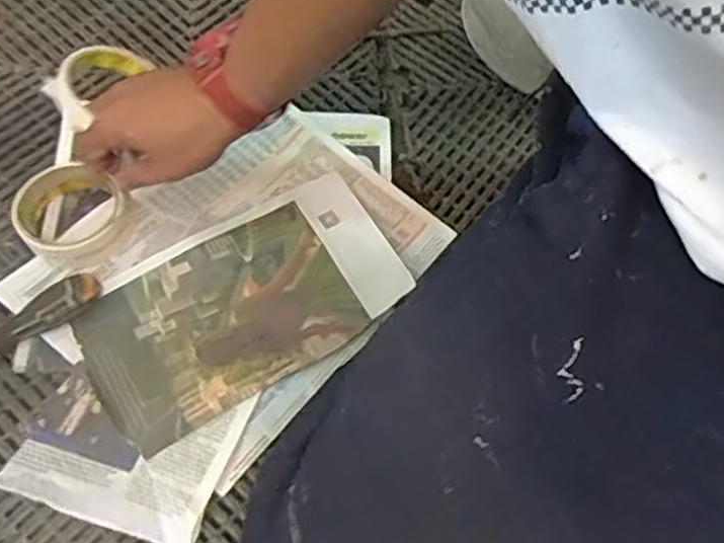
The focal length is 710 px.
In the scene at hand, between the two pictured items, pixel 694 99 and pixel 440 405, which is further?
pixel 440 405

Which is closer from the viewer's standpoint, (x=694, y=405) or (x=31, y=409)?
(x=694, y=405)

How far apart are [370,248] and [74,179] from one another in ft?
0.929

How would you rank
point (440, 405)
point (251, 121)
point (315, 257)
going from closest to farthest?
point (440, 405), point (251, 121), point (315, 257)

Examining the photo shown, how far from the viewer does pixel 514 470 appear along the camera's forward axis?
0.299 m

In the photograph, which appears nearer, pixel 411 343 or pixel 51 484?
pixel 411 343

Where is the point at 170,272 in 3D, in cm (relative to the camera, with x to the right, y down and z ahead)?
(-17.0, -0.1, 68.1)

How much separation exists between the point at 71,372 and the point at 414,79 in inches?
17.80

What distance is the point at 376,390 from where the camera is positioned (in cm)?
34.2

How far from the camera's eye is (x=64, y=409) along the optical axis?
637 millimetres

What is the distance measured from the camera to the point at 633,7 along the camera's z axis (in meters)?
0.257

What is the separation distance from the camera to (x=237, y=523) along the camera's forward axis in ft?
2.017

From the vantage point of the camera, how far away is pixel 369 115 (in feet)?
2.539

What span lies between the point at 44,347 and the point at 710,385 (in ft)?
1.794

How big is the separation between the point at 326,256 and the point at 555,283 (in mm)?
390

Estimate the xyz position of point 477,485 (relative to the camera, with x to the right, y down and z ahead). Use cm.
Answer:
(4.8, 8.9, 29.6)

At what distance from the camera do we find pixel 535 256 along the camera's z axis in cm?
33.1

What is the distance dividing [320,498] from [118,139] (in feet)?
1.140

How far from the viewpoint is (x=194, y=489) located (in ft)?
2.006

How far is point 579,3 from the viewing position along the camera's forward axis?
267 millimetres

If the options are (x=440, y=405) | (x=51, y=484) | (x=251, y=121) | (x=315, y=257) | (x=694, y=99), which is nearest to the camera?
(x=694, y=99)

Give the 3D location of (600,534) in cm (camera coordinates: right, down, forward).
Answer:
(10.3, 11.3, 30.0)

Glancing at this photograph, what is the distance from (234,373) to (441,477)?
374 mm
